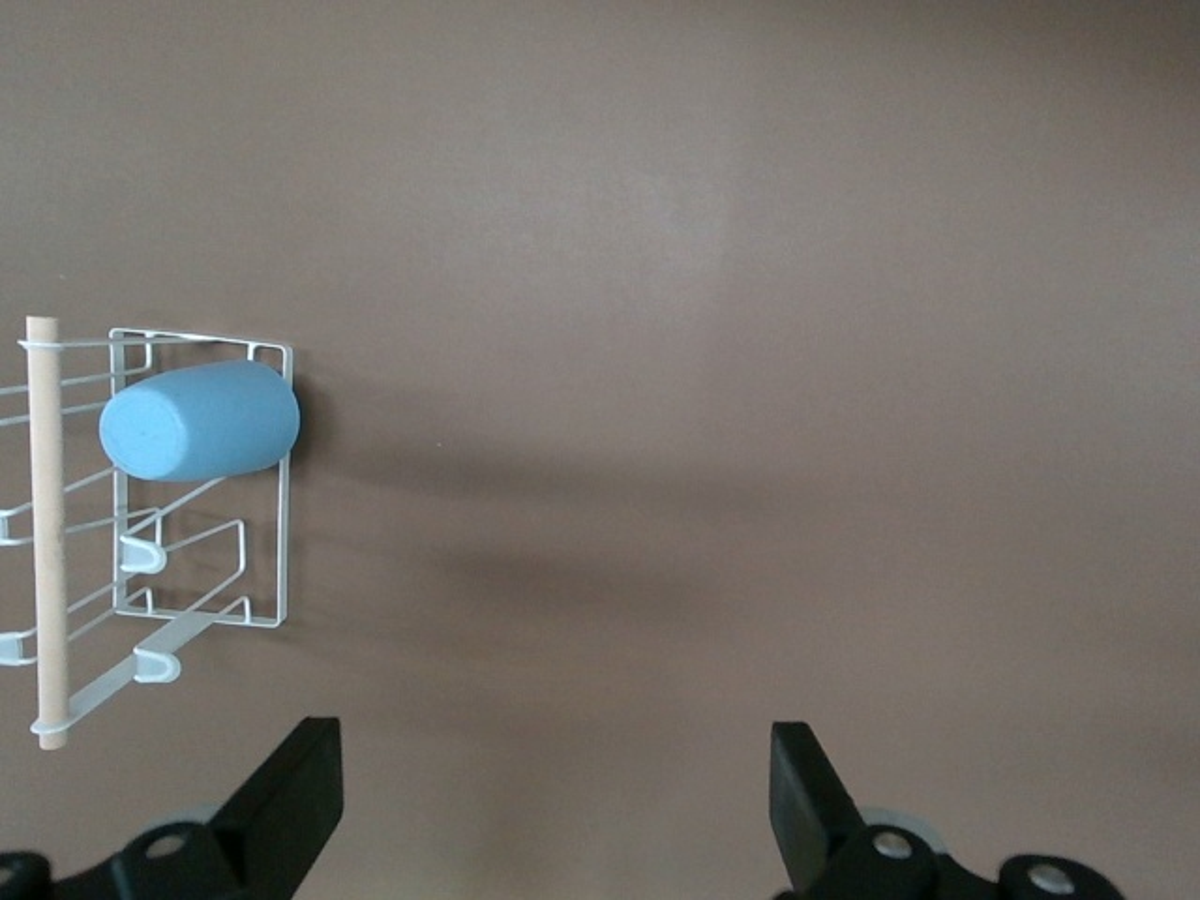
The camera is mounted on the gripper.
(1) Judging by the image, how wide do you think the light blue cup is? I need it in inches. Round it.
Solution: 3
(2) What depth does the camera see the light blue cup at? I need it in inches. Round it.
Solution: 18
